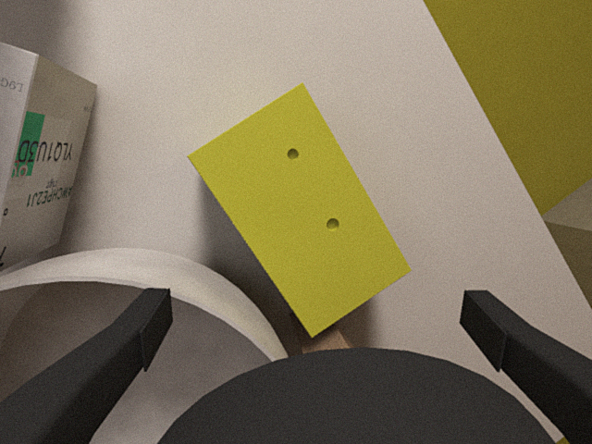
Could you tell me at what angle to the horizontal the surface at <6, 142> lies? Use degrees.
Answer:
roughly 0°
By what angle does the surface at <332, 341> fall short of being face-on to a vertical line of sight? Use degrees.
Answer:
roughly 90°
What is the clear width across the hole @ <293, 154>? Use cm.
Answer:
roughly 0.6 cm
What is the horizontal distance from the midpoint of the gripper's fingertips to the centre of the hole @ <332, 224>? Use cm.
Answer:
roughly 3.1 cm
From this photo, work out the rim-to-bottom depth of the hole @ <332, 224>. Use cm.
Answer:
roughly 0.4 cm
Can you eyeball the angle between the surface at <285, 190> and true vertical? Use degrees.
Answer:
roughly 90°
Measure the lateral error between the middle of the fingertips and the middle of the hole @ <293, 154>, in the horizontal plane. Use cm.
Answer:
roughly 4.9 cm
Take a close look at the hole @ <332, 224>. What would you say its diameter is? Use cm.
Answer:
roughly 0.8 cm
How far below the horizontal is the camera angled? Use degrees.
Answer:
roughly 77°
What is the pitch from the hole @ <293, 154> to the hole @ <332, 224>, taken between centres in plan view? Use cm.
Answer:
roughly 4.6 cm
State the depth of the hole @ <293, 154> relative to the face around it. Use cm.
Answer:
roughly 0.4 cm
